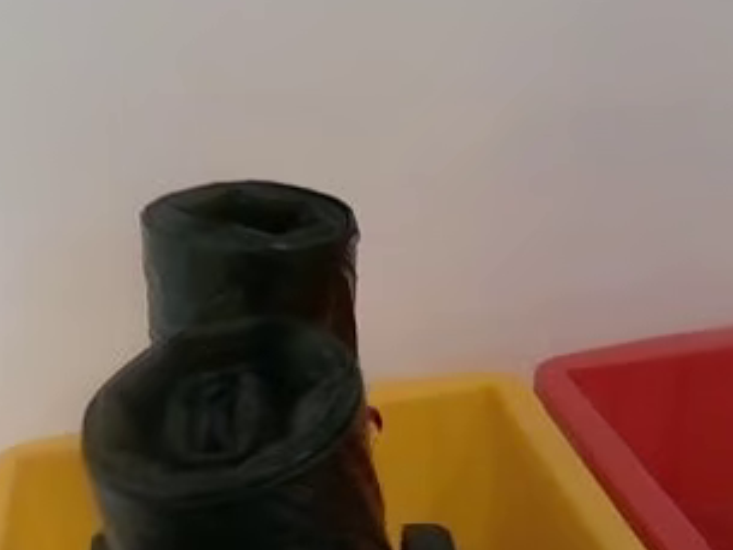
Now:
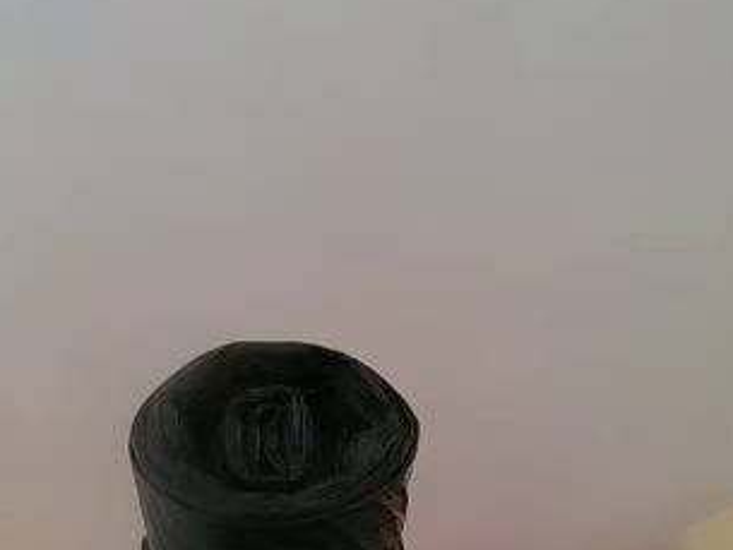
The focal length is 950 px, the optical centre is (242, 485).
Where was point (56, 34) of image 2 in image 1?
out of view
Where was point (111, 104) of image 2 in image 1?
out of view
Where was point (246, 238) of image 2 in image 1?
out of view
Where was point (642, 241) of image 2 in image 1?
out of view
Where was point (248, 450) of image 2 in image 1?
moved
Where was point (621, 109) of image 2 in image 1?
out of view
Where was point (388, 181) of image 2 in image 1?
out of view
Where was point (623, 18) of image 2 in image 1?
out of view
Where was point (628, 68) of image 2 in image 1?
out of view
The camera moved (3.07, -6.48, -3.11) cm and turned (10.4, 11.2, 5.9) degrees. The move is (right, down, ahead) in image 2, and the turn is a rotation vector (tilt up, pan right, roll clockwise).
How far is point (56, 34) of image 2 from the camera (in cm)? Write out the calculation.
Same point in image 1: out of view, so can't triangulate
Estimated depth ≈ 33.6 cm
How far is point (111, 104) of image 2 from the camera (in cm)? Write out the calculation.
Same point in image 1: out of view, so can't triangulate
Estimated depth ≈ 34.7 cm
